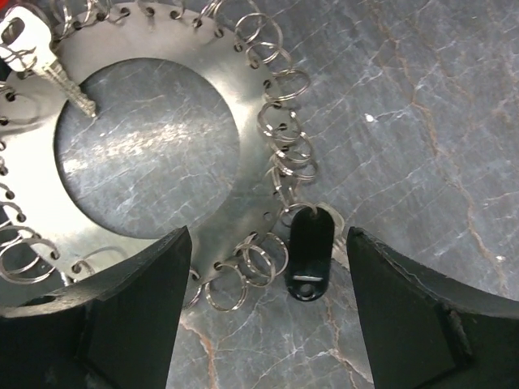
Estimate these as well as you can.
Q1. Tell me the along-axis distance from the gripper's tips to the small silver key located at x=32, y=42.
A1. The axial distance from the jaws to the small silver key located at x=32, y=42 is 6.9 cm.

